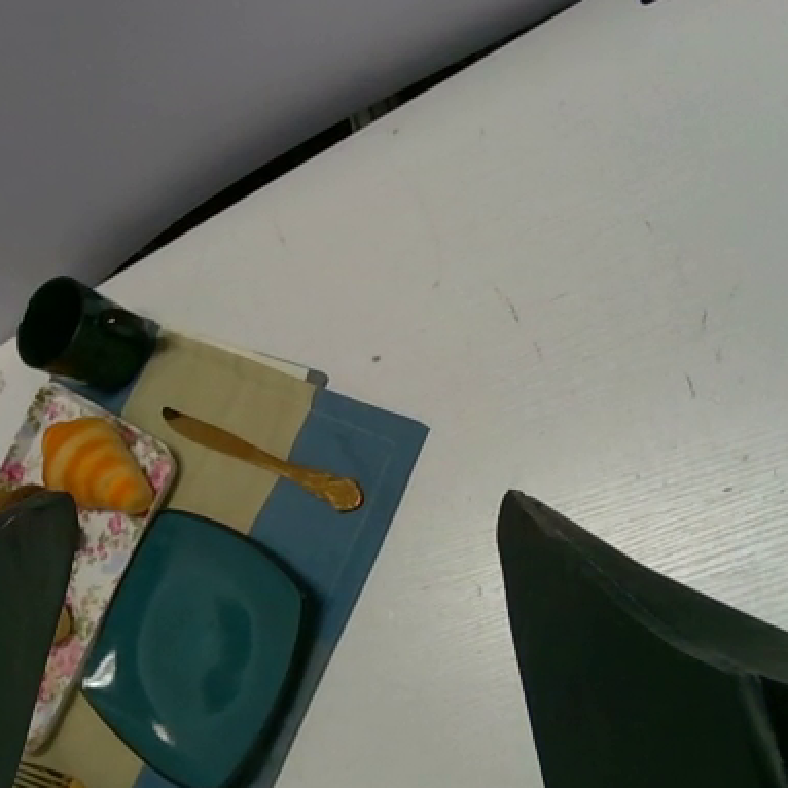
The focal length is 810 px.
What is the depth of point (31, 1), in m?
0.57
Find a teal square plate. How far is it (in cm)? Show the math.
Pixel: (200, 649)
Opposite edges: (148, 764), (254, 541)
Apparent size = sqrt((254 - 148)^2 + (764 - 541)^2) = 247 px
Physical size ≈ 18.9 cm
Depth = focal length * physical size / apparent size = 810 * 18.9 / 247 = 62.0 cm
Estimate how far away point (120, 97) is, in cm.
66.6
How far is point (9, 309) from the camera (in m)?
0.87
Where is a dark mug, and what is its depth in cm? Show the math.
Pixel: (83, 334)
Opposite edges: (24, 309), (142, 368)
Apparent size = sqrt((142 - 24)^2 + (368 - 309)^2) = 132 px
Physical size ≈ 12.0 cm
Depth = focal length * physical size / apparent size = 810 * 12.0 / 132 = 73.6 cm
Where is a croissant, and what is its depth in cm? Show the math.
Pixel: (99, 466)
Opposite edges: (98, 416), (98, 511)
Apparent size = 511 - 416 = 95 px
Physical size ≈ 8.6 cm
Depth = focal length * physical size / apparent size = 810 * 8.6 / 95 = 73.3 cm
